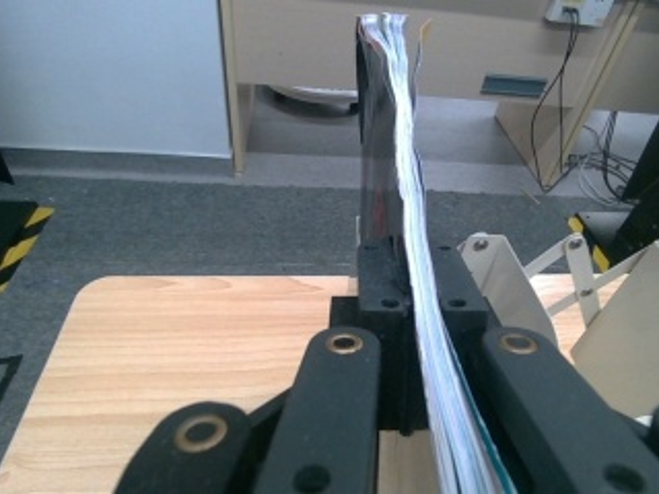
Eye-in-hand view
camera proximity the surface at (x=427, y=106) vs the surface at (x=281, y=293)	the surface at (x=281, y=293)
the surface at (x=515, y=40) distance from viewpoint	1.33 m
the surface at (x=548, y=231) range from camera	1.55 m
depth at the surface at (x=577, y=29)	1.32 m
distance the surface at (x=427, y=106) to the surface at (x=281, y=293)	1.97 m
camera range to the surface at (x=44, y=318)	1.14 m
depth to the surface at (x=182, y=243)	1.37 m
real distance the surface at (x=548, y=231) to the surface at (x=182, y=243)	1.24 m
